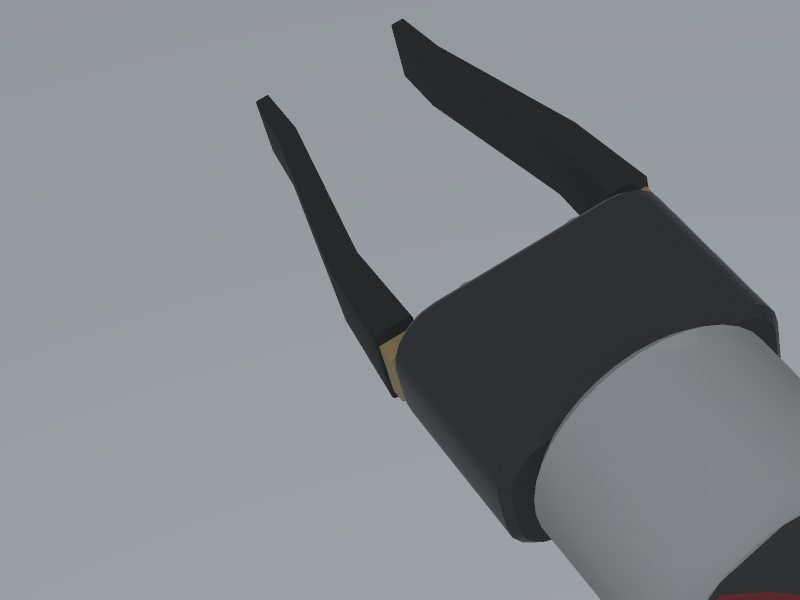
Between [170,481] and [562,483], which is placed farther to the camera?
[170,481]

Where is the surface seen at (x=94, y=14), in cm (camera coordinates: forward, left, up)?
(94.2, 13.9, 12.9)

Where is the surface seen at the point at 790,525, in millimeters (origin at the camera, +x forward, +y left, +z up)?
(458, -86, -50)

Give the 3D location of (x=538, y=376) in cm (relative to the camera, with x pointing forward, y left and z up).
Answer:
(51.9, -3.5, -1.9)

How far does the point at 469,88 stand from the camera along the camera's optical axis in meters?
0.60

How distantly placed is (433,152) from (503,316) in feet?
1.22

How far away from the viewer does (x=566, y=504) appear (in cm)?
50.3

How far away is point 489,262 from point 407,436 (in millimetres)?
91

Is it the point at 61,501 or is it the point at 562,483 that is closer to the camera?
the point at 562,483

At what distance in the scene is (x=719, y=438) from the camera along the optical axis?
1.579 feet

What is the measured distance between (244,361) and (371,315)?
0.29 metres

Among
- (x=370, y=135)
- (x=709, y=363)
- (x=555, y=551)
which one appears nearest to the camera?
(x=709, y=363)

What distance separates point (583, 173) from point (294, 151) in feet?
0.28

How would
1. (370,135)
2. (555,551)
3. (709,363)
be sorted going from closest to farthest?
(709,363)
(555,551)
(370,135)

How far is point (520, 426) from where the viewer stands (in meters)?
0.51

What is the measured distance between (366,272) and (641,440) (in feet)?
0.36

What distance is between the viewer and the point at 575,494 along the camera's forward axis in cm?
49.9

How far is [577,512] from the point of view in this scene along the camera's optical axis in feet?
1.64

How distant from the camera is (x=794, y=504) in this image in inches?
18.37

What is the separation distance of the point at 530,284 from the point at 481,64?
40.3 cm

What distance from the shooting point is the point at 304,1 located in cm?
94.8

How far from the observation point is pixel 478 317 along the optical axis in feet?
1.75
